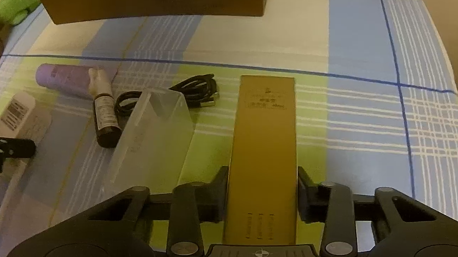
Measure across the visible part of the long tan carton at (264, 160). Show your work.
Real span: about 3.2 cm
Edge pixels: (230, 159), (296, 162)
Span in pixels = sqrt((296 - 230)^2 + (162 - 159)^2) = 66 px
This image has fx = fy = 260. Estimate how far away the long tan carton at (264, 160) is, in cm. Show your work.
Distance from the camera = focal length * real span / span in pixels = 260 * 3.2 / 66 = 12.6 cm
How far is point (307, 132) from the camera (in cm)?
21.5
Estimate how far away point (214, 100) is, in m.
0.230
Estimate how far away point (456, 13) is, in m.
0.600
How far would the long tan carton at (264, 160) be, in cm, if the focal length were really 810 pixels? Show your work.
Distance from the camera = focal length * real span / span in pixels = 810 * 3.2 / 66 = 39.3 cm
